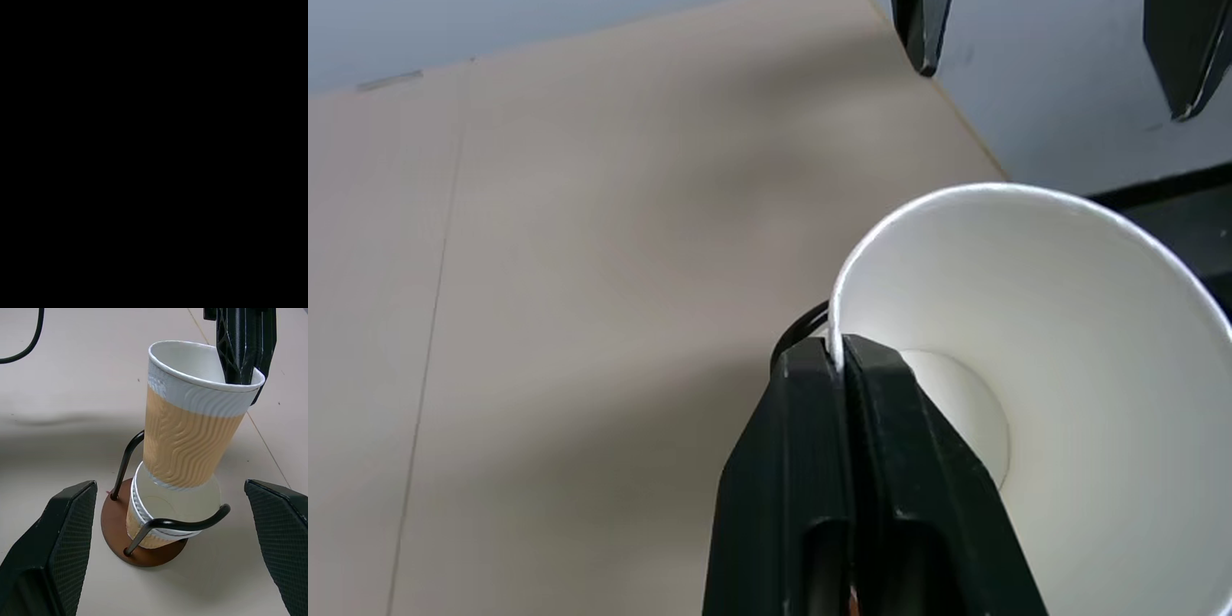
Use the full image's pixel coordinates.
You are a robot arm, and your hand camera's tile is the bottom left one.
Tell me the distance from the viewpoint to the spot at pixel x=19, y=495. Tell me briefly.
Roughly 27.8cm.
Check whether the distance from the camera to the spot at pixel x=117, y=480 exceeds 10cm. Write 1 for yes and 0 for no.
1
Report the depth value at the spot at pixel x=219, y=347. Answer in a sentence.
Its depth is about 15.6cm.
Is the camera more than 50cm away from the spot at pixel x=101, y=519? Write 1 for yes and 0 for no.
0
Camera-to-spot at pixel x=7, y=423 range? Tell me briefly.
Looks like 31.7cm.
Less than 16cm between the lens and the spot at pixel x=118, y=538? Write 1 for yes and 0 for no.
0
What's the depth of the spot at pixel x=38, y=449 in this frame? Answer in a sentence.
It's about 31.1cm away.
